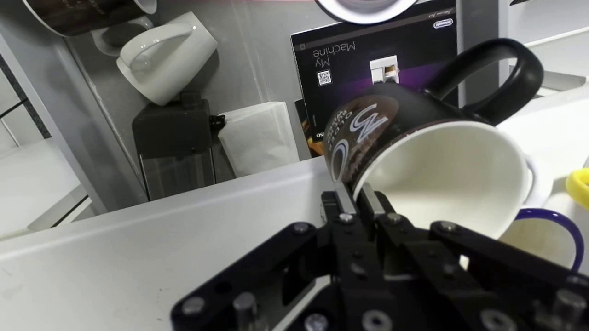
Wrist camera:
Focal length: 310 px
Q1. is a 4.3 cm opening between the fingers wide enough for the tipped white mug? (Y/N)
A1. N

Q2. The tipped white mug at <170, 64> needs to end up where the white packet at <260, 137> is; how far left/right, up/down and forward/back should it go by the camera's axes? (Unit: cm)
A2. right: 9.4, down: 7.6, forward: 7.5

Q3. As seen in the frame, should the tipped white mug be carried up or down to reach the dark container at <172, 127>?
A3. down

Q4. Which direction must the dark container at <172, 127> be moved, horizontally, to be centred in the photograph?
A4. right

